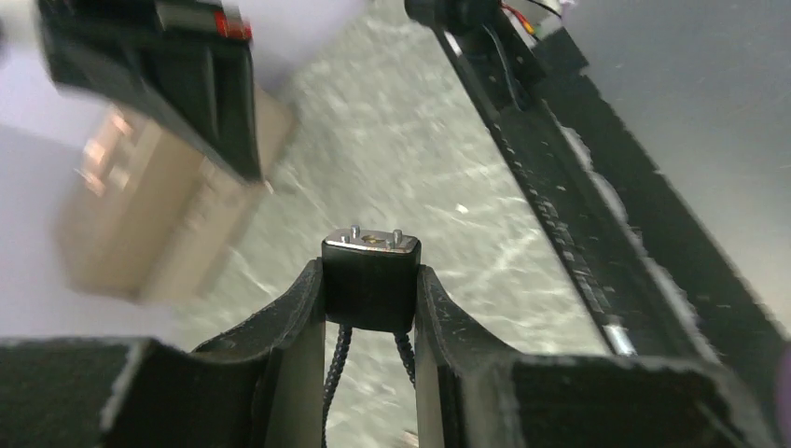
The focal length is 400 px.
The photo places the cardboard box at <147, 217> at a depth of 62 cm.
